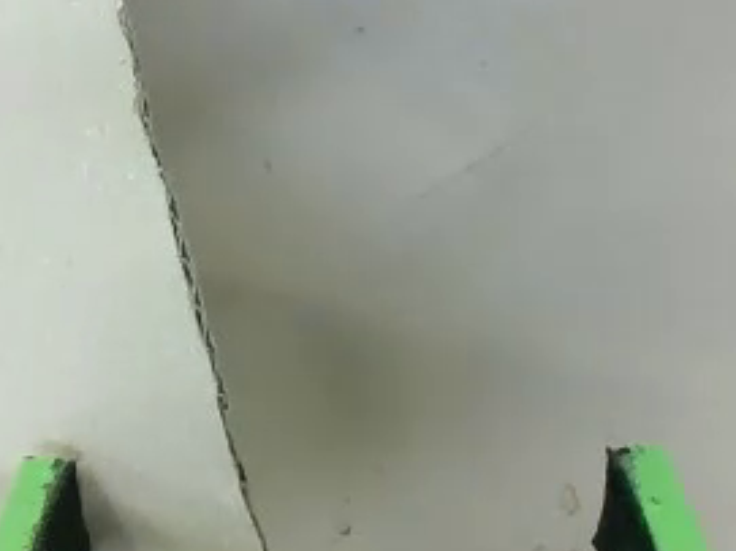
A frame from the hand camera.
How far from the camera would you say the surface at 31,156 is, in cm? A rough figure will do. Return JSON. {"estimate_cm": 15}
Is distance camera to the surface at 634,438 smaller than 40 centimeters? Return JSON. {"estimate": true}
nearer the camera? the surface at 80,77 or the surface at 270,50
Return JSON. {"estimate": "surface at 80,77"}
Camera-to-surface at 161,131 range, in cm? A rough figure will do. Return JSON. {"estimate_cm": 30}
distance from the surface at 259,498 to the surface at 270,50, in cm? A rough figure will do. Return JSON. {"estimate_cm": 14}
How far is the surface at 259,498 from where the picture was taken, in cm? A rough figure will do. Return JSON. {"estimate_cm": 31}
